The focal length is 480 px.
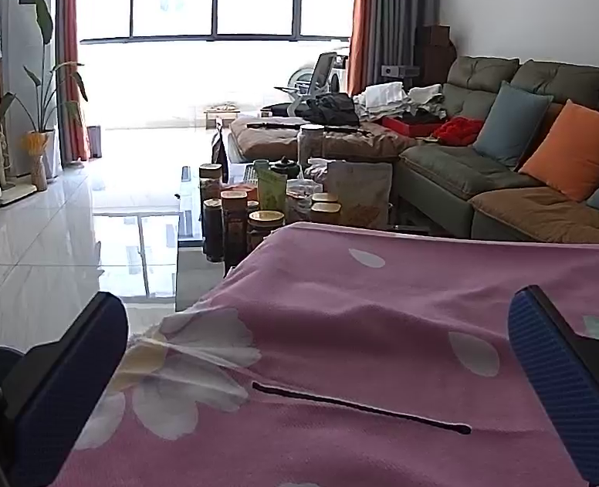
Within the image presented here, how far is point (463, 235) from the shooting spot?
1644mm

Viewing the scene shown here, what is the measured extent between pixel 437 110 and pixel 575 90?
93.6cm

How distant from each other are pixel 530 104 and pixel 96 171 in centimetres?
264.4

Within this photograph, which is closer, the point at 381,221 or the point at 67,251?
the point at 381,221

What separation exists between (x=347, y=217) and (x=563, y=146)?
3.431 feet

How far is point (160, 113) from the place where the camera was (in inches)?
157.82

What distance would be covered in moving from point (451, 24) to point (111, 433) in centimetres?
329.9

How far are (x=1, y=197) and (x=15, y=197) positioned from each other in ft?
0.263

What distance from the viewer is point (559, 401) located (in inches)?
3.21

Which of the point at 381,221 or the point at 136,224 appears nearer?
the point at 381,221

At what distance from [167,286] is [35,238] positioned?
0.787 m

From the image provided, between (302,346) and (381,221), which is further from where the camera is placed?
(381,221)

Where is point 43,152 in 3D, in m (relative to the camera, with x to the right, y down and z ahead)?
(-1.566, -0.493, 2.552)

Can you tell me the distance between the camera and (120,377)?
0.722 ft

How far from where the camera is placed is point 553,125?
1.629 m

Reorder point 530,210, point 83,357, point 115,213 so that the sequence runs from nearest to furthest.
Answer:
1. point 83,357
2. point 530,210
3. point 115,213

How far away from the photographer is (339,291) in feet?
1.022

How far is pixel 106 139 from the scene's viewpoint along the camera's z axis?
3595 millimetres

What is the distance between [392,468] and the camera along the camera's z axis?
0.180 meters

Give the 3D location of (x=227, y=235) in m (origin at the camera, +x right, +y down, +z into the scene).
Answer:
(-0.158, -0.017, 1.038)

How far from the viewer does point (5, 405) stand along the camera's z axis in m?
0.067

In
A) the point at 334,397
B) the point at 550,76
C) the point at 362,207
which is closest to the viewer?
the point at 334,397

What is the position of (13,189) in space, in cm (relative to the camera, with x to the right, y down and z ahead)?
(-167.6, -24.5, 240.4)
